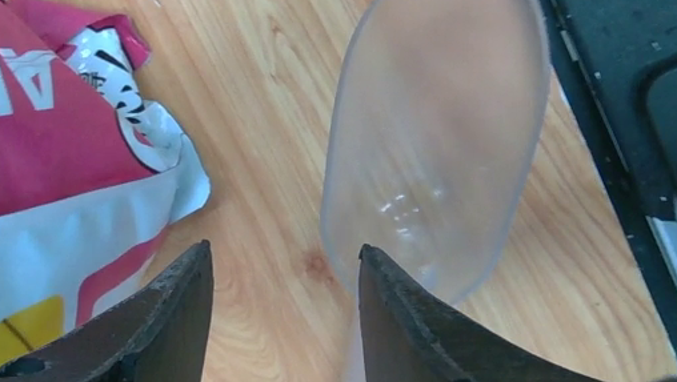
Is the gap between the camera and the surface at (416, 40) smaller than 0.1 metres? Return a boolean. false
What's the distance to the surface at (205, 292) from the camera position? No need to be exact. Around 13 centimetres.
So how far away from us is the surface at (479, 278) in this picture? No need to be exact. Somewhere near 24 centimetres.
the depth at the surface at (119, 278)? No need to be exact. About 20 centimetres from the camera.
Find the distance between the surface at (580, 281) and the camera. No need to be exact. About 23 centimetres from the camera.
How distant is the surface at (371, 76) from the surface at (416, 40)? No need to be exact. It's about 2 centimetres.
